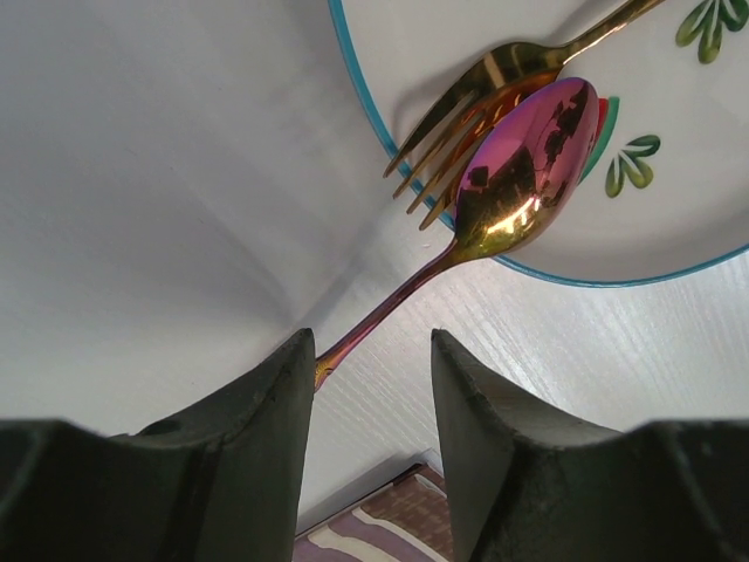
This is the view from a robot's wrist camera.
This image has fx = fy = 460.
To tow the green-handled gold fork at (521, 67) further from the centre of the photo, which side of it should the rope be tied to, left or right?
right
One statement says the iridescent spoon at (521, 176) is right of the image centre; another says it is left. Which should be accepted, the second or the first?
the first
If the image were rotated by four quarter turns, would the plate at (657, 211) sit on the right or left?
right
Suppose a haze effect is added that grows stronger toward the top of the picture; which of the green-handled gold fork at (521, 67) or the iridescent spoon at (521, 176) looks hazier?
the green-handled gold fork
